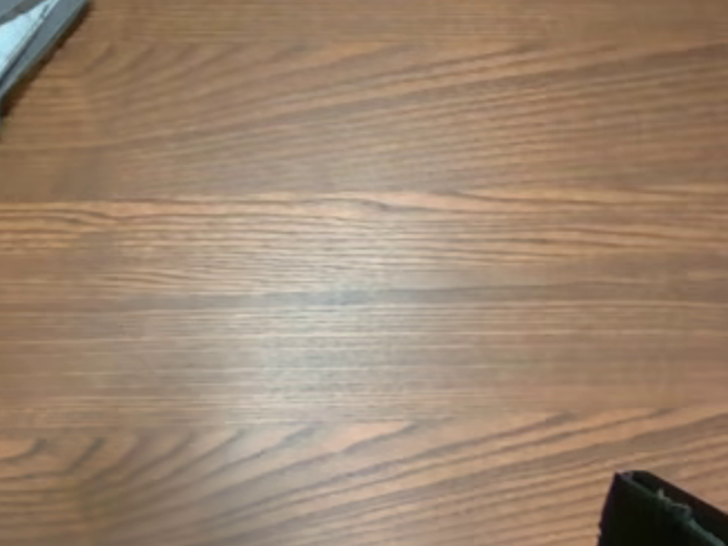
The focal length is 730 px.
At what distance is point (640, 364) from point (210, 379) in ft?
1.006

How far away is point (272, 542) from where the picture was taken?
0.474 m

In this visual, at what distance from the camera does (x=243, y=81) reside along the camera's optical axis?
1.745 ft

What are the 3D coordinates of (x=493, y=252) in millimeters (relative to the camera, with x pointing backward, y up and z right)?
(-546, 15, 92)

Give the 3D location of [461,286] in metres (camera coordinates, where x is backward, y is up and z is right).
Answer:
(-0.536, -0.009, 0.068)

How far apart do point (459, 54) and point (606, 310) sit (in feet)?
0.728

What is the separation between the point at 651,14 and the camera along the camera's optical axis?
0.616 meters

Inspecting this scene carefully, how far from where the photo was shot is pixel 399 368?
51.4 centimetres

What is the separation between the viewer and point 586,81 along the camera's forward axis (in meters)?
0.590

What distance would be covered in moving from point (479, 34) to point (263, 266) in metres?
0.255

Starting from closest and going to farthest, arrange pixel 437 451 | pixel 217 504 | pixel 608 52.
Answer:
1. pixel 217 504
2. pixel 437 451
3. pixel 608 52

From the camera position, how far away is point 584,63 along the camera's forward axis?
23.36 inches

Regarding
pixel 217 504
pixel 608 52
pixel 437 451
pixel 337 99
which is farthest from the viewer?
pixel 608 52

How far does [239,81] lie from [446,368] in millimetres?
258

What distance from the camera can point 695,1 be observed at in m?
0.627

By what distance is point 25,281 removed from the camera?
0.471 meters

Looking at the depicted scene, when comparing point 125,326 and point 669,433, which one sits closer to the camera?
point 125,326

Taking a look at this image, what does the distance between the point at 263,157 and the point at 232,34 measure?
0.102 meters

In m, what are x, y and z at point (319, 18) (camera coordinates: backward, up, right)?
(-0.555, 0.197, -0.035)

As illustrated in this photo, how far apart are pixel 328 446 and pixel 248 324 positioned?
0.323ft

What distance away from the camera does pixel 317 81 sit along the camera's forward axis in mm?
544

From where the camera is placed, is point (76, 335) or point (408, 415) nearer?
point (76, 335)

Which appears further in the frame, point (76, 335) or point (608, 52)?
point (608, 52)
